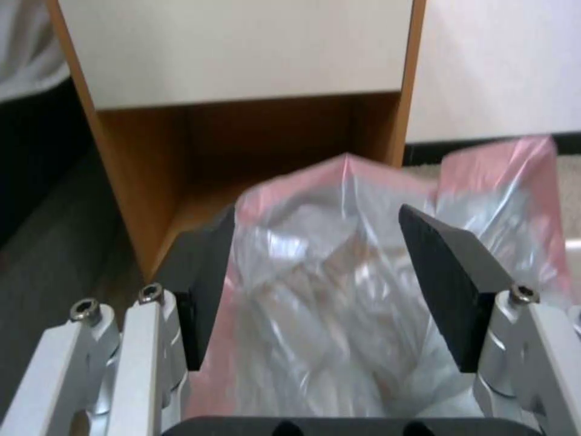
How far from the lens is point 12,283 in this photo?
13.69 inches

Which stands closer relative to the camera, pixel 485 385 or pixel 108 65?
pixel 485 385

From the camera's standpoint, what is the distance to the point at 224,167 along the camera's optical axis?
66.5cm

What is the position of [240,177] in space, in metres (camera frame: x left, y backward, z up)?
(0.109, -0.641, 0.065)

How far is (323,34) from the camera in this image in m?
0.306

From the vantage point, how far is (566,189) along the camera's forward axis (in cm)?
71.2

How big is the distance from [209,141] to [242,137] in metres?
0.077

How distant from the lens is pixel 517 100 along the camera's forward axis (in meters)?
0.708

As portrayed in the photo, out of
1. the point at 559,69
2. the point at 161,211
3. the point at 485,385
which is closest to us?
the point at 485,385

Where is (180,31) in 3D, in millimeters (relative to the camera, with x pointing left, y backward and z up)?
(114, -303, 143)

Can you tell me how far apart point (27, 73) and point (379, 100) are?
43.6 cm

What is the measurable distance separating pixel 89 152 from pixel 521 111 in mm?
937

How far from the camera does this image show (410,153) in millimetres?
779

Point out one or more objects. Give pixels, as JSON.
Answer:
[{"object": "bag", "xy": [339, 290]}]

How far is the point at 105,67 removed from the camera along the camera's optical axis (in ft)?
1.055

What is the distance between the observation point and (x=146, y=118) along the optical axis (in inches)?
18.30

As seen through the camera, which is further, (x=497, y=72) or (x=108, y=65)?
(x=497, y=72)

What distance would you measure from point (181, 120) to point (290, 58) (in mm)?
369
